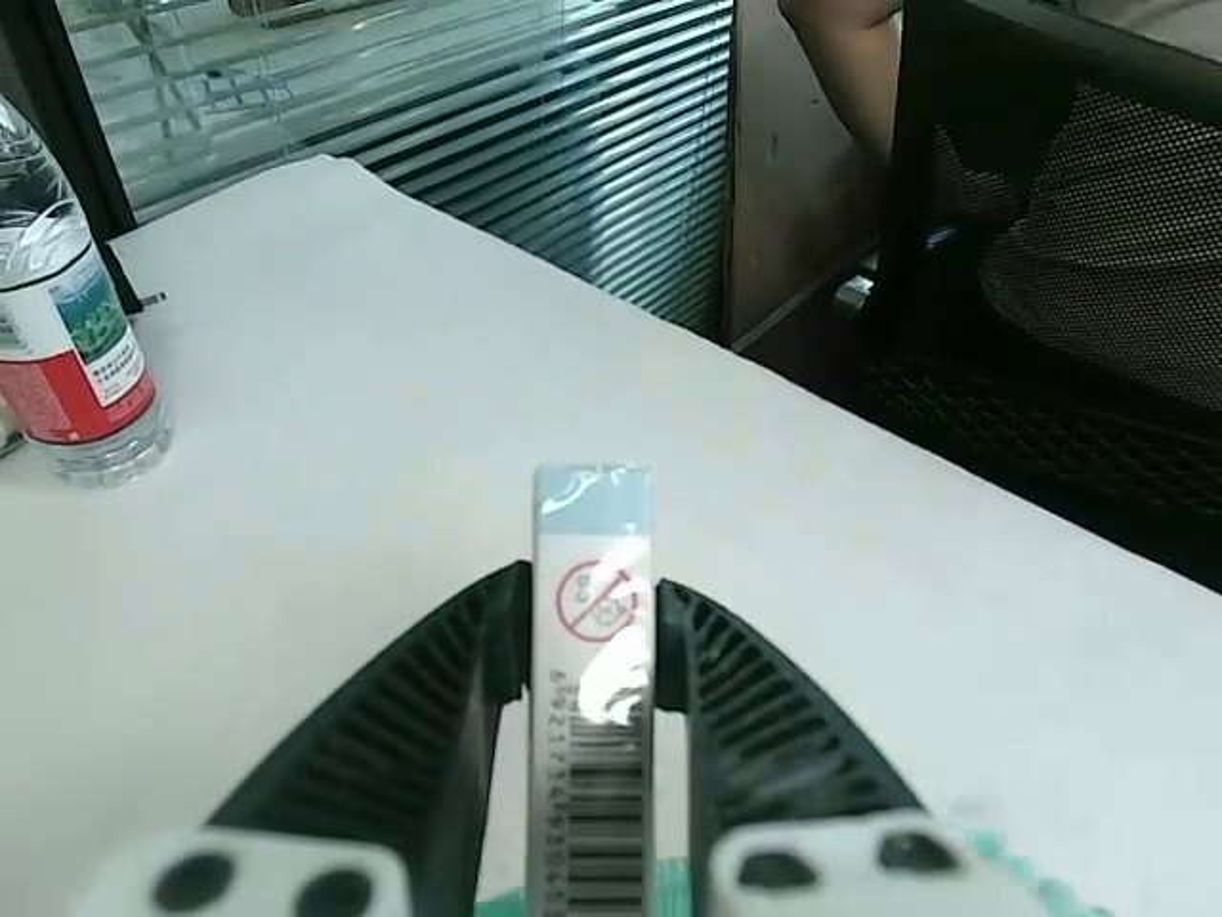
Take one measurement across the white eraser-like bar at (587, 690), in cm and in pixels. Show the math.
Real size ≈ 1.8 cm
Opposite edges: (531, 690), (652, 690)
Size in pixels = 652 - 531 = 121 px
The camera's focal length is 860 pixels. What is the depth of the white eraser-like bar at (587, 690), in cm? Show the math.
Depth = focal length * real size / size in pixels = 860 * 1.8 / 121 = 12.8 cm
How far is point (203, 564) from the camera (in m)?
0.413
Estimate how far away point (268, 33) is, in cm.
70.0
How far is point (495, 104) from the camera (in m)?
0.902
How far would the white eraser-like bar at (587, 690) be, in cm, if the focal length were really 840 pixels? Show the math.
Depth = focal length * real size / size in pixels = 840 * 1.8 / 121 = 12.5 cm
